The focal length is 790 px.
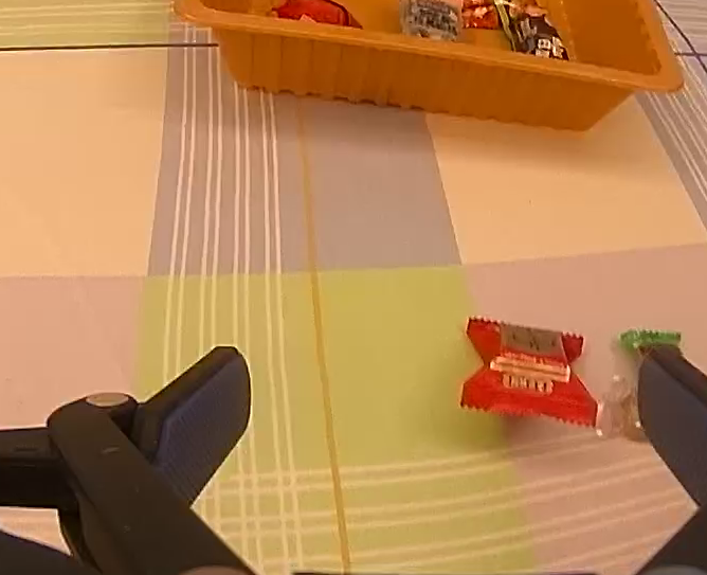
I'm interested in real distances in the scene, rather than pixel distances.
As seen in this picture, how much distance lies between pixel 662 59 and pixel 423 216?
0.161 m

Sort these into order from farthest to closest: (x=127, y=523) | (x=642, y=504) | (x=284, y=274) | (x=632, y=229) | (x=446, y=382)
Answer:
(x=632, y=229)
(x=284, y=274)
(x=446, y=382)
(x=642, y=504)
(x=127, y=523)

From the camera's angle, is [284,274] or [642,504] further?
[284,274]

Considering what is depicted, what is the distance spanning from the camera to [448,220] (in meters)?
0.393

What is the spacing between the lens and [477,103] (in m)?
0.428

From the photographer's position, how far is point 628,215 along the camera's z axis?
40.8cm

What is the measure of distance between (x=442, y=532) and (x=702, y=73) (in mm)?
386

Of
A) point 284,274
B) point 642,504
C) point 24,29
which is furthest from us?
point 24,29

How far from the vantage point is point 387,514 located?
0.966 ft

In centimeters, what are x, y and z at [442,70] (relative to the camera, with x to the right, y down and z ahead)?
(4.6, -11.3, 40.0)

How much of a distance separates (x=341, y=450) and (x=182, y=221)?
13.7cm

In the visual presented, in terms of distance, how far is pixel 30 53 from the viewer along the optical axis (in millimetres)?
437

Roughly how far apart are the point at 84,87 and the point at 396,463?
27.3 cm

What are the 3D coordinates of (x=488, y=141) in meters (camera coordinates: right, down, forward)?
(0.075, -0.082, 0.435)

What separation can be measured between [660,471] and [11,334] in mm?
282

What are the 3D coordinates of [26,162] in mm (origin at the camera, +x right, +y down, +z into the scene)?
(-171, -59, 384)

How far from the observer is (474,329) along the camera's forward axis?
33.6 centimetres

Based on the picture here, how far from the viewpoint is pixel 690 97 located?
485 mm

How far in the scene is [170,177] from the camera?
0.390m

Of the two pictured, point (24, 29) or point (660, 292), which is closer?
point (660, 292)

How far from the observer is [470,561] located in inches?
11.20

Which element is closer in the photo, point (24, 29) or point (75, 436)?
point (75, 436)

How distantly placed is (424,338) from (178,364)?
10.7 centimetres
